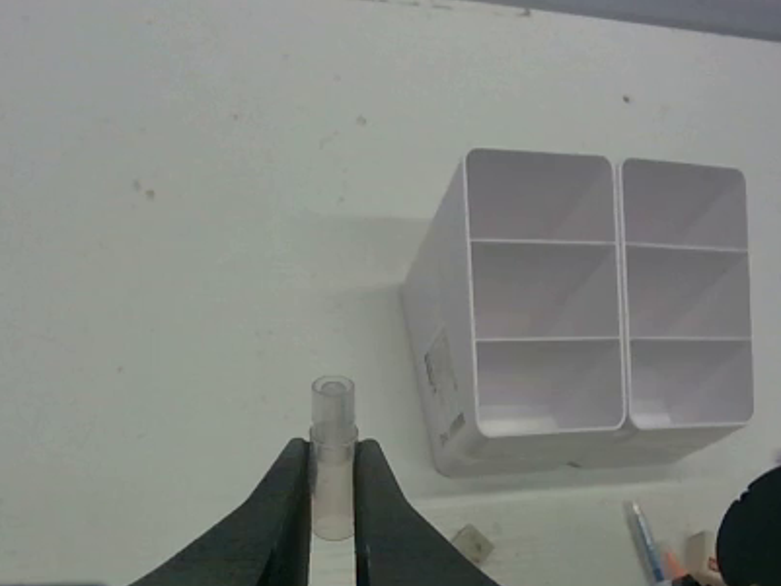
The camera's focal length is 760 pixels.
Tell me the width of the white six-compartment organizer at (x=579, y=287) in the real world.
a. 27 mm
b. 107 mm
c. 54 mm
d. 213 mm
d
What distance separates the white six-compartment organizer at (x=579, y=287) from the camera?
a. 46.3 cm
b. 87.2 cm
a
